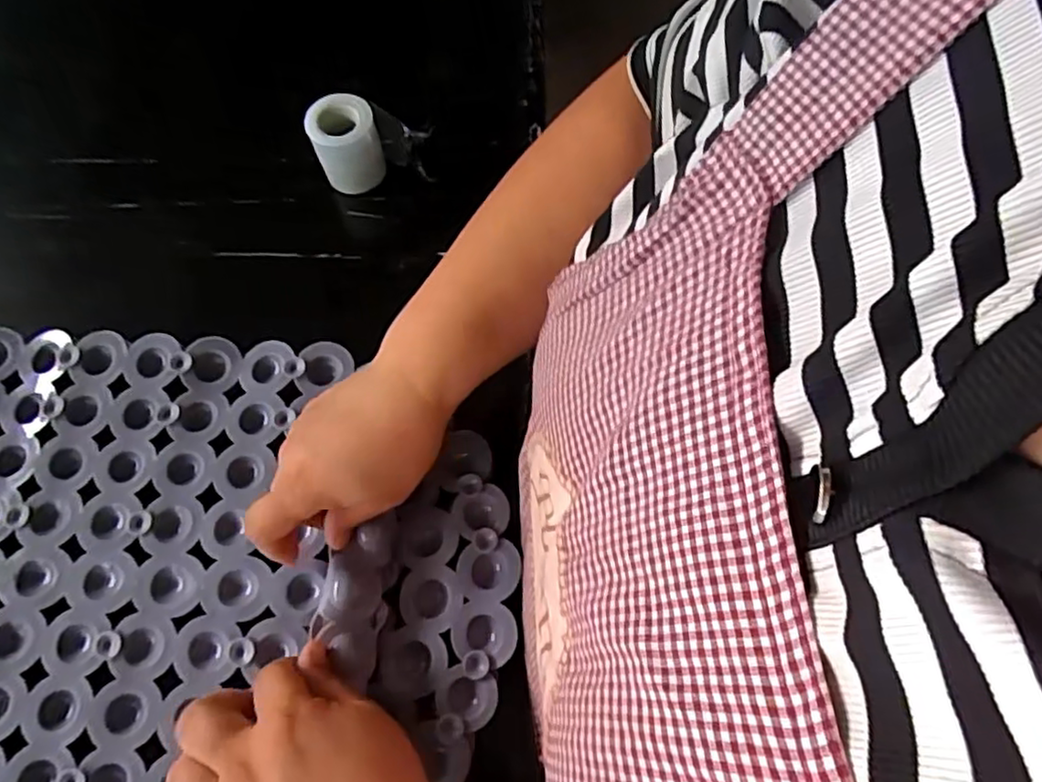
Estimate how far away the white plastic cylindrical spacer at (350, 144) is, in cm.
57.7
